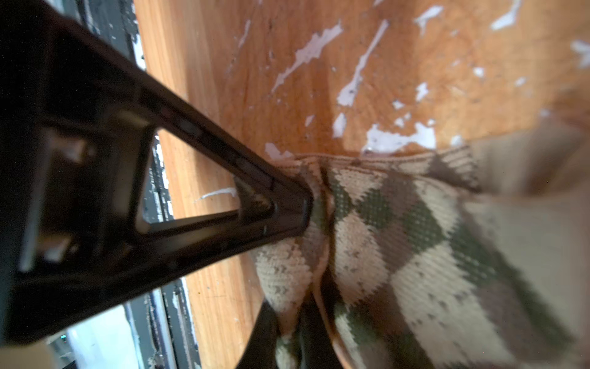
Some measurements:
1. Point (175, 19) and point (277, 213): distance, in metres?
0.129 m
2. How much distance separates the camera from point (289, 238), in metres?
0.081 m
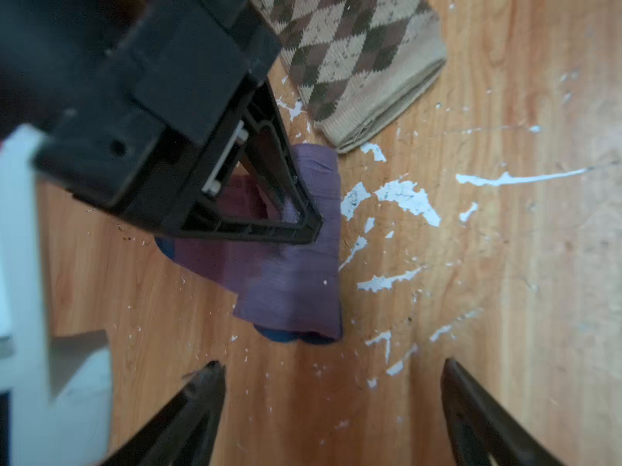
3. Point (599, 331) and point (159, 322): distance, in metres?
0.304 m
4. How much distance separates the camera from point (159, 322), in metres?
0.256 m
